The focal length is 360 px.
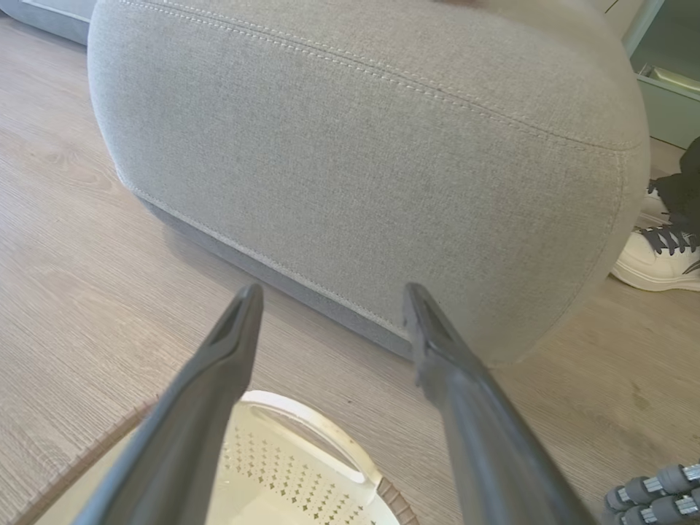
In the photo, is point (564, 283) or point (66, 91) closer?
point (564, 283)

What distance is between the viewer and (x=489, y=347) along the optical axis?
0.333 metres

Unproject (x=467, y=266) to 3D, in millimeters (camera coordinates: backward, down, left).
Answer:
(-280, 3, -91)

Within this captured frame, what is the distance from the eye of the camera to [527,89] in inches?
9.36

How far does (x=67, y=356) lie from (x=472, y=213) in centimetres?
46.4

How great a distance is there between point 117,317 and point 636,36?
1.604 metres

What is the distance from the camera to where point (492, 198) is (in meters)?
0.246

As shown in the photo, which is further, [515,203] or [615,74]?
[615,74]

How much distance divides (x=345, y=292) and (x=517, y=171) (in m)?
0.198

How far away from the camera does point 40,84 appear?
82.5 centimetres

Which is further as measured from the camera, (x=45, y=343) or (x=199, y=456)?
(x=45, y=343)

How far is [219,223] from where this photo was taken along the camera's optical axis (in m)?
0.402

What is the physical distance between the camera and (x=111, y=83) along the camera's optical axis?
350mm

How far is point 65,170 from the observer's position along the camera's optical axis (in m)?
0.627

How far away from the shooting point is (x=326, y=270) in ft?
1.177

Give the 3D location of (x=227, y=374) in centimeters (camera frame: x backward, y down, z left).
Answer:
(-8.0, 2.5, 2.7)

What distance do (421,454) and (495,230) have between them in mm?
279

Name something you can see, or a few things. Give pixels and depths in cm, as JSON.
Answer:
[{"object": "grey seat", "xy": [375, 145], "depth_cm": 26.2}]
